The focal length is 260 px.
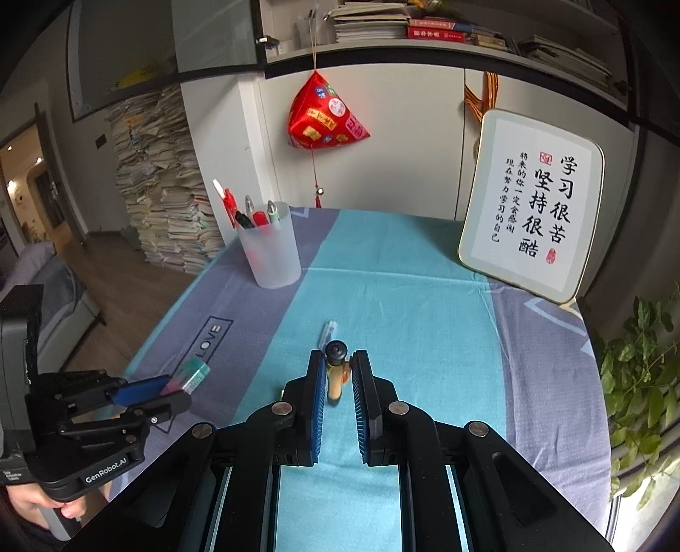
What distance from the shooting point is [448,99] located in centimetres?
43.6

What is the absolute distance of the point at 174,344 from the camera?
28.3cm

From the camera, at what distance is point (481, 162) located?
288 mm

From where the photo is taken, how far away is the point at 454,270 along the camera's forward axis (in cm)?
33.9

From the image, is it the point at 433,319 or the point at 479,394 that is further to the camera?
the point at 433,319

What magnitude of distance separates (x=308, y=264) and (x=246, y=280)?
94 millimetres

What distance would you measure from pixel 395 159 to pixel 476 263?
0.387 meters

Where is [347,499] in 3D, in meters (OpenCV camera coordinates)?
(0.008, 0.162, 0.156)

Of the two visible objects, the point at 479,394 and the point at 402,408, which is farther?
the point at 479,394

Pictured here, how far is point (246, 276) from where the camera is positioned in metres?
0.369

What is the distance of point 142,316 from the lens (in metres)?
1.079

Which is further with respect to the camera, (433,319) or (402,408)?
(433,319)

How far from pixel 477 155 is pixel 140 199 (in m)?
1.511

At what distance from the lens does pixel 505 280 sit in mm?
309

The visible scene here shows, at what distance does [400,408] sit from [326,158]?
0.684 metres

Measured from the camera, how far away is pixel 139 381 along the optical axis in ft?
0.499

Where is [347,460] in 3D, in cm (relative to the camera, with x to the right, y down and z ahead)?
(0.8, 13.9, 18.2)
